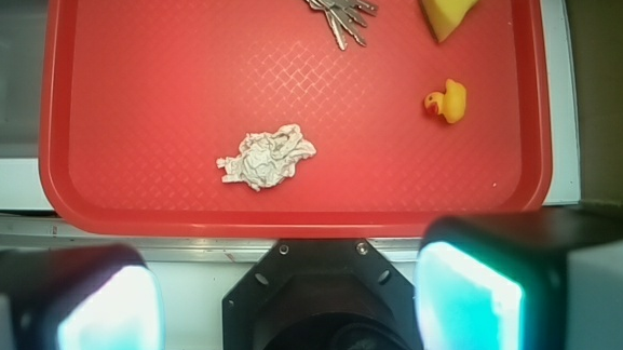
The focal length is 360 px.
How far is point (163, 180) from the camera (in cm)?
28.6
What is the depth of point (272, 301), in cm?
25.4
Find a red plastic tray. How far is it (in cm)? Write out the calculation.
Position in the image: (71, 41)
Edges: (44, 58), (544, 58)
Apparent size = 544 - 44 = 500 px
Physical size ~ 41.3 cm
Depth = focal length * physical size / apparent size = 360 * 41.3 / 500 = 29.7 cm
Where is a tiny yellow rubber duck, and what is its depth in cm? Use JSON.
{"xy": [447, 102], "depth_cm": 27.1}
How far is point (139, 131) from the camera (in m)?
0.29
